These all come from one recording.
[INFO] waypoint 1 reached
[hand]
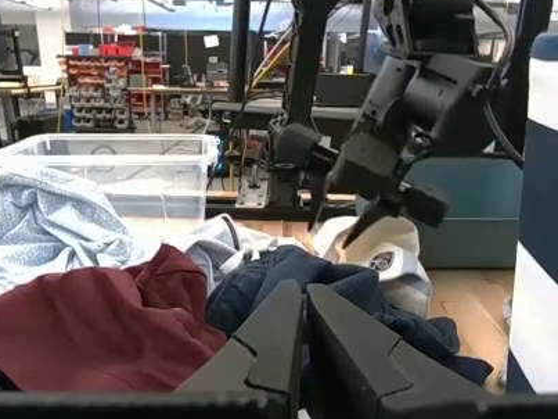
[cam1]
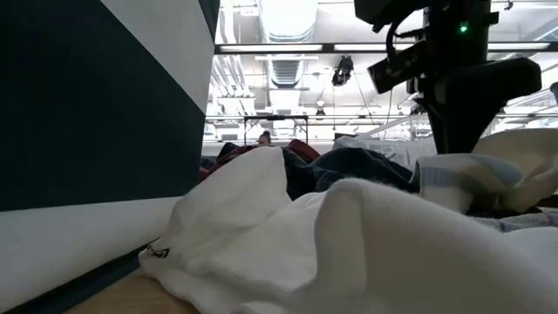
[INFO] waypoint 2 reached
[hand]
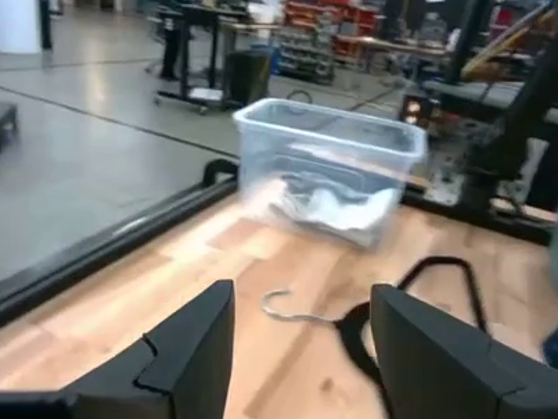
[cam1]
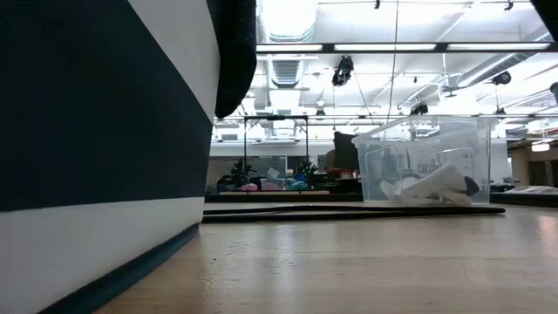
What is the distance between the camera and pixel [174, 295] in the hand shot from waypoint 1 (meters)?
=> around 0.331 m
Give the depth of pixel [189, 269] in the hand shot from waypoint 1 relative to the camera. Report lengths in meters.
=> around 0.355 m
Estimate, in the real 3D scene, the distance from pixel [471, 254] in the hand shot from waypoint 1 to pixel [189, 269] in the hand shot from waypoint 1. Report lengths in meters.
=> around 0.544 m
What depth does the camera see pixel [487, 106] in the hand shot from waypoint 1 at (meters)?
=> around 0.386 m
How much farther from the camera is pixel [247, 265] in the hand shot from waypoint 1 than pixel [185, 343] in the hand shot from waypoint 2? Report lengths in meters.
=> 0.359 m
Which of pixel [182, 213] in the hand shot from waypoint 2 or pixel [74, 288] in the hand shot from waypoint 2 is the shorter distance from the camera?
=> pixel [74, 288] in the hand shot from waypoint 2
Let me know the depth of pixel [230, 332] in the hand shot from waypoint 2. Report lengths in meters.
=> around 0.096 m
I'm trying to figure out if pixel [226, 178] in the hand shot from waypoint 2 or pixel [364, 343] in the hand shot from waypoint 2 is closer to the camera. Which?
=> pixel [364, 343] in the hand shot from waypoint 2
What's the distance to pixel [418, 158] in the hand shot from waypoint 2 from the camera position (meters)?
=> around 0.573 m
